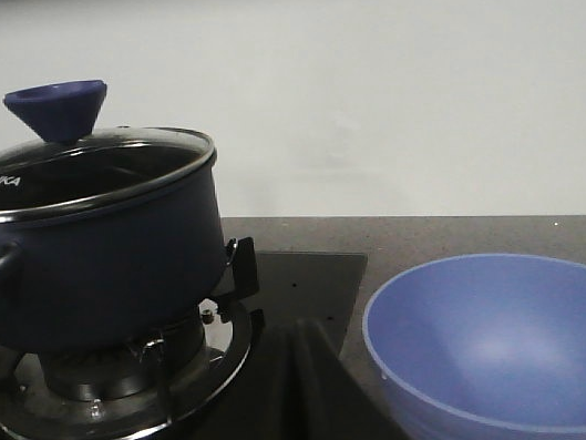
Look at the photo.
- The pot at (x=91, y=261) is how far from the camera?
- approximately 28.3 centimeters
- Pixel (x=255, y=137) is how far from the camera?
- approximately 61.3 centimeters
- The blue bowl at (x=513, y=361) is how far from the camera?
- approximately 33.4 centimeters
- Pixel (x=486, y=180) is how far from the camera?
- approximately 57.3 centimeters
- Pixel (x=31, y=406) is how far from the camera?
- approximately 35.0 centimeters
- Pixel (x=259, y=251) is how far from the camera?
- approximately 55.8 centimeters
